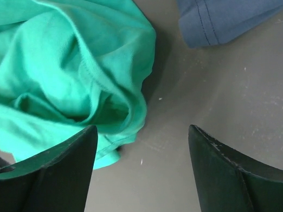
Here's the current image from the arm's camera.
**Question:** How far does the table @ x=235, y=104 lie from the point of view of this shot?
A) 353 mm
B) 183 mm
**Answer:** B) 183 mm

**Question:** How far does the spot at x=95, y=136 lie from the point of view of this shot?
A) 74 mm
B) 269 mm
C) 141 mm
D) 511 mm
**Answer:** C) 141 mm

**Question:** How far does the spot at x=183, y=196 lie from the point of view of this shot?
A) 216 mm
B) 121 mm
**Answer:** A) 216 mm

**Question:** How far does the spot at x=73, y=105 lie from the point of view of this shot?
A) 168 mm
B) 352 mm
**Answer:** A) 168 mm

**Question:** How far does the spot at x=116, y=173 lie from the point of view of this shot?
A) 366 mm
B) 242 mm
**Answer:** B) 242 mm

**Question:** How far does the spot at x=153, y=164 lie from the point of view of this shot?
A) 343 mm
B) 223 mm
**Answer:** B) 223 mm

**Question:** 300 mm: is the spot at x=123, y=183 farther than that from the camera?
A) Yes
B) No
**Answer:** B) No

